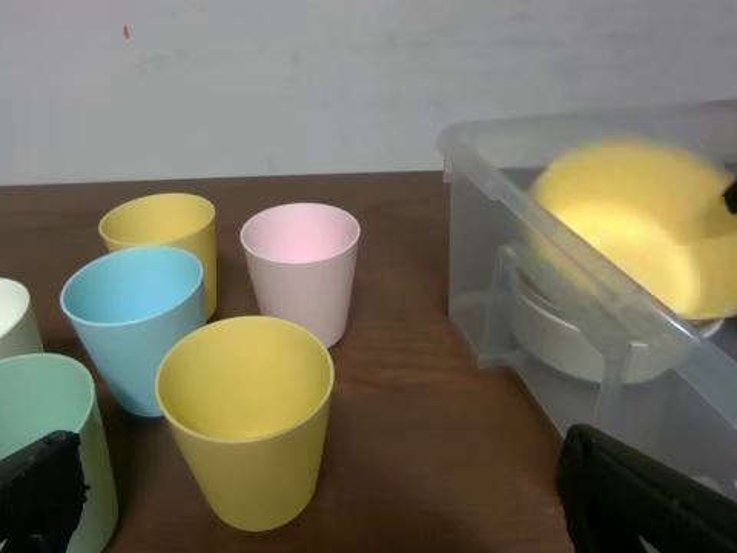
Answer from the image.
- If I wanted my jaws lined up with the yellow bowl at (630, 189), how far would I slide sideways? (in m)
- Right: 0.195m
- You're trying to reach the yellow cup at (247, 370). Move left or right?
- Left
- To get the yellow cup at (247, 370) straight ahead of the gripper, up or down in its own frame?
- Down
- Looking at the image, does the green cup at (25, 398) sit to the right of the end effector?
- No
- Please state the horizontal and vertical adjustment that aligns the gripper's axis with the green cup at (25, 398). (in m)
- Left: 0.133m; down: 0.081m
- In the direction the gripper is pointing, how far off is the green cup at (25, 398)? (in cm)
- Around 11.3cm
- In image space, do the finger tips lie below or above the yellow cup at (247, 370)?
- Below
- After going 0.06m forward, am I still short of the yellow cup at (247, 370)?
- Yes
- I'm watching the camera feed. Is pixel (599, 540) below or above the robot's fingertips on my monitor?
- Below
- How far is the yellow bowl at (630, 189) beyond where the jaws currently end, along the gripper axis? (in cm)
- Around 22.3cm
